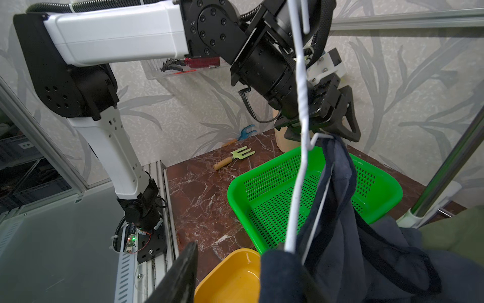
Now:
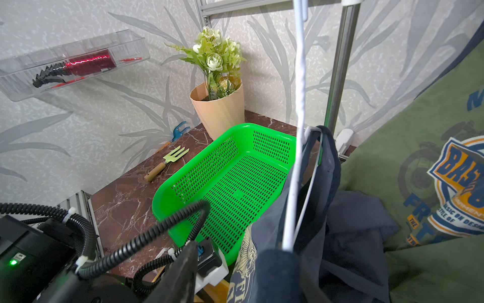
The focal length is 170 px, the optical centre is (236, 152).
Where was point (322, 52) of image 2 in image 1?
[441, 87]
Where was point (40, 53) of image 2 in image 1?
hidden
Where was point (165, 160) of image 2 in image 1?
[233, 155]
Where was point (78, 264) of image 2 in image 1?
moved
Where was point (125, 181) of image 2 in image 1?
[196, 164]
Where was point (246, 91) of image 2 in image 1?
hidden
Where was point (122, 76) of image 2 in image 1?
[217, 74]
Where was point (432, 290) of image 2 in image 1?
out of view
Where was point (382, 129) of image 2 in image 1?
out of view
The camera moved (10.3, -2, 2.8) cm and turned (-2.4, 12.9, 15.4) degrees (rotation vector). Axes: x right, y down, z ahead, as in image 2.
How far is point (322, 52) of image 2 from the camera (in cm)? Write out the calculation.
In image 1: (441, 87)
Lens distortion: small, but non-square pixels can throw off triangulation
Depth by eye ≈ 49.3 cm
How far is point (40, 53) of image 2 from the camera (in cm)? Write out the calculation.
In image 1: hidden, so can't triangulate
Depth by eye ≈ 46.9 cm
